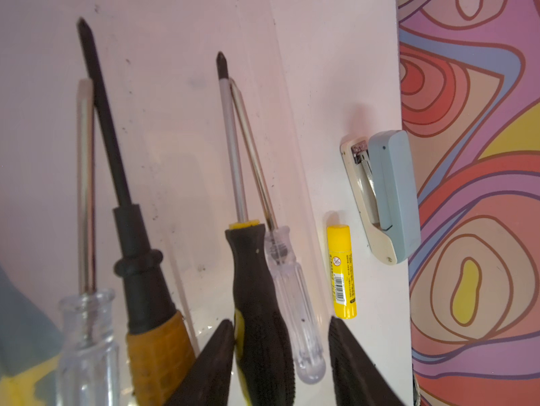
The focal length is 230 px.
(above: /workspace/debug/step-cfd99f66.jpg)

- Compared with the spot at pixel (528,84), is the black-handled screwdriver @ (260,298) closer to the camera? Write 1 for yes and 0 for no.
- 1
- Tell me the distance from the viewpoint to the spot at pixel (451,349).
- 338 mm.
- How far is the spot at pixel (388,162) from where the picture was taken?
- 230 mm.
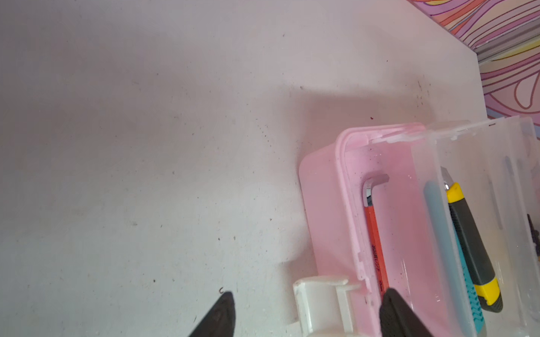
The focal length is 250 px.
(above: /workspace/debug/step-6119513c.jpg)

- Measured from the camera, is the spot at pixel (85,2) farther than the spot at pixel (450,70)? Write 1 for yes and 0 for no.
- 0
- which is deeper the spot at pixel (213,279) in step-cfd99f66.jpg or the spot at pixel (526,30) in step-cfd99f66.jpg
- The spot at pixel (526,30) in step-cfd99f66.jpg.
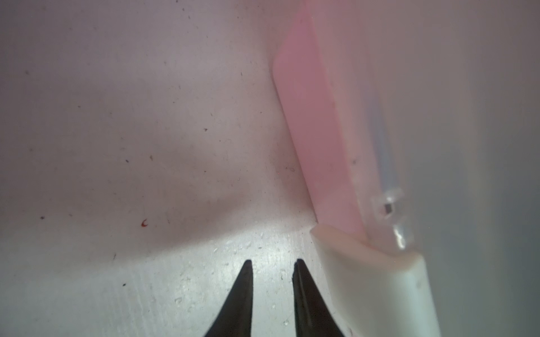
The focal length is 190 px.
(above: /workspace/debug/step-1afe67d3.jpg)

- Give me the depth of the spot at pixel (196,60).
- 119 mm.
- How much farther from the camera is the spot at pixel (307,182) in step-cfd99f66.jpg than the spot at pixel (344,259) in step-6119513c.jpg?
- 56 mm.
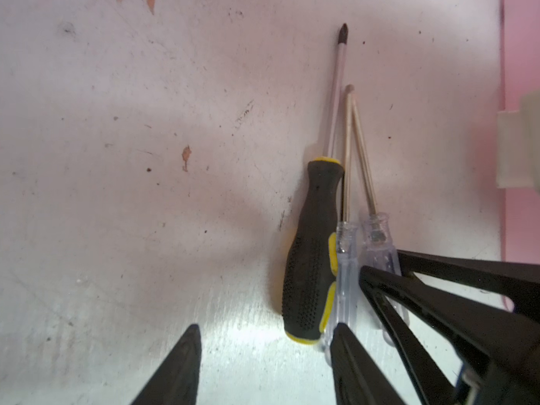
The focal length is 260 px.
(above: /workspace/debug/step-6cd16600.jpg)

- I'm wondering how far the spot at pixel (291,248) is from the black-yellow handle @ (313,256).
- 13 mm.
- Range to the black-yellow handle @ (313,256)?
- 122 mm.
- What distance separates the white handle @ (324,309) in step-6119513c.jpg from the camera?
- 212 mm.
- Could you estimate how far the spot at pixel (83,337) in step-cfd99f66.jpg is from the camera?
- 80 mm.
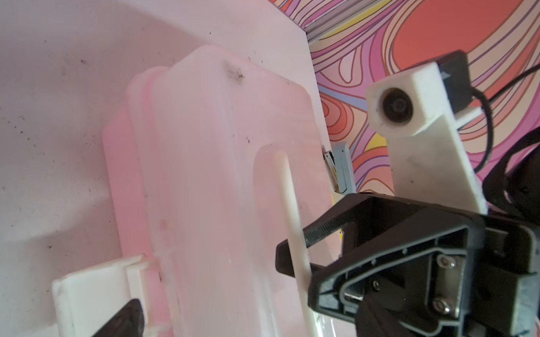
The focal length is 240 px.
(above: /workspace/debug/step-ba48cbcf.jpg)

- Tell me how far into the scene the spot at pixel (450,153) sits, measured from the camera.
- 141 mm.
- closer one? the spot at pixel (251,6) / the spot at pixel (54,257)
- The spot at pixel (54,257).
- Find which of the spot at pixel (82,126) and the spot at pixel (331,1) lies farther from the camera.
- The spot at pixel (331,1).
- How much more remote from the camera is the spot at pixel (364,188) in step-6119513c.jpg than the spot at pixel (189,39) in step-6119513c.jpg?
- 66 mm.
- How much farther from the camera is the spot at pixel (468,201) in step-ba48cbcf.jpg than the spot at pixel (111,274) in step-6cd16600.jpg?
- 36 mm.
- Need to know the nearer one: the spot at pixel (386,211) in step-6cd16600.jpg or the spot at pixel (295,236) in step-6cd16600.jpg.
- The spot at pixel (295,236) in step-6cd16600.jpg.
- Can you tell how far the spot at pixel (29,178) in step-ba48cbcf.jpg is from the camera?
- 143 mm.
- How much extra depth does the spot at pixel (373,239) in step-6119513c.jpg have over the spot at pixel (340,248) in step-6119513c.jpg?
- 79 mm.
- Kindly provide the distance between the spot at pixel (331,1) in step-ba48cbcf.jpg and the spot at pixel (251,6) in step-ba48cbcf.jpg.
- 298 mm.
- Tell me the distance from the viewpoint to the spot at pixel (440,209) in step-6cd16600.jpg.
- 183 mm.
